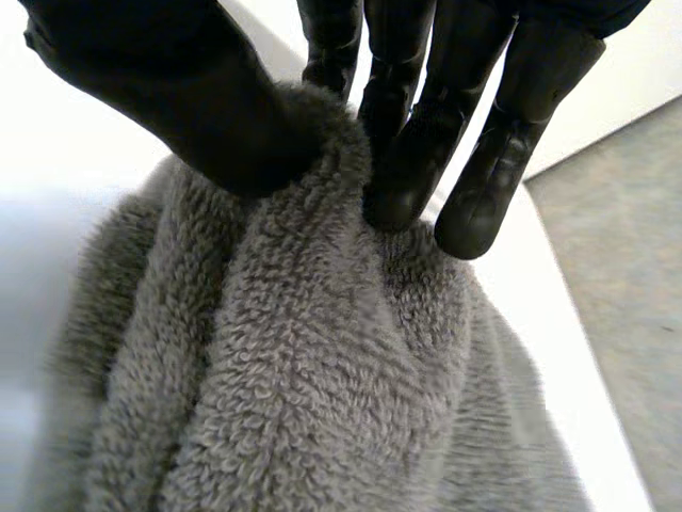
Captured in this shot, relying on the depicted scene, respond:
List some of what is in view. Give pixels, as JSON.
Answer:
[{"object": "towel", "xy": [299, 372]}]

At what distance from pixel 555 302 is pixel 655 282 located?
0.156 m

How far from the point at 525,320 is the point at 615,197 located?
39.9cm

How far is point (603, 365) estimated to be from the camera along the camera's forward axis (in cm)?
60.1

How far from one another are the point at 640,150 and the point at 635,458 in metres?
0.485

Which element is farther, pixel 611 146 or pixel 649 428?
pixel 611 146

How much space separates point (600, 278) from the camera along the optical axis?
2.159ft

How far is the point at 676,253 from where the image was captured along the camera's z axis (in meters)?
0.599

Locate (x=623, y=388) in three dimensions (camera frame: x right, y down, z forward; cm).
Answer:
(39.4, 18.7, 57.2)

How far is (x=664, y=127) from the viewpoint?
691 mm

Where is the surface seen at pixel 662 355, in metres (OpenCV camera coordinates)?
(0.436, 0.138, 0.557)

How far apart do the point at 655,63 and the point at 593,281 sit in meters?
0.349

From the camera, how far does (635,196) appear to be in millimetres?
675

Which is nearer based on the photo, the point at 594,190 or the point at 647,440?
the point at 647,440

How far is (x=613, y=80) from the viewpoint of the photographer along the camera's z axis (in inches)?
26.19

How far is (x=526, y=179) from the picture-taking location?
2.732 feet

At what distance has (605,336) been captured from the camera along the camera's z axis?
2.021 feet
